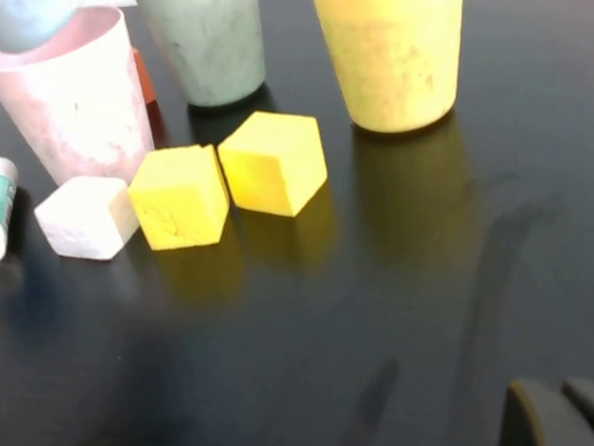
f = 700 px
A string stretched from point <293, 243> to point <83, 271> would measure 104 millimeters.
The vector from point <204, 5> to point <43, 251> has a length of 168 millimeters.
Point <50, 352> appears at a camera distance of 297 millimeters.
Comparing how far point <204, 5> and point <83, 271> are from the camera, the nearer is point <83, 271>.
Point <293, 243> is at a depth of 326 millimeters.
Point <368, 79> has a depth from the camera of 371 millimeters.
